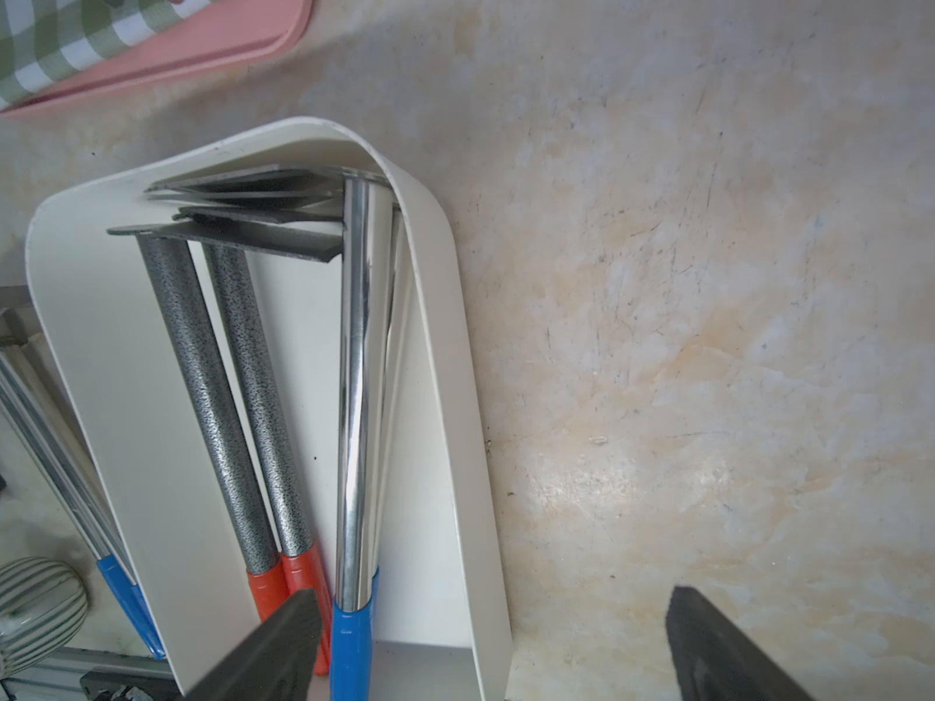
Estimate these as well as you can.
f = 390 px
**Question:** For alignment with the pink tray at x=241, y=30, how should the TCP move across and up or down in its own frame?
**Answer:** 159 millimetres left; 154 millimetres up

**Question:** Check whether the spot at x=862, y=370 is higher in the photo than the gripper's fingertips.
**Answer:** Yes

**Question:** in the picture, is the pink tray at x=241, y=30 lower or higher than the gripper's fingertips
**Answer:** Higher

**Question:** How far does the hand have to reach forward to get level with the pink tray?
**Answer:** Roughly 237 millimetres

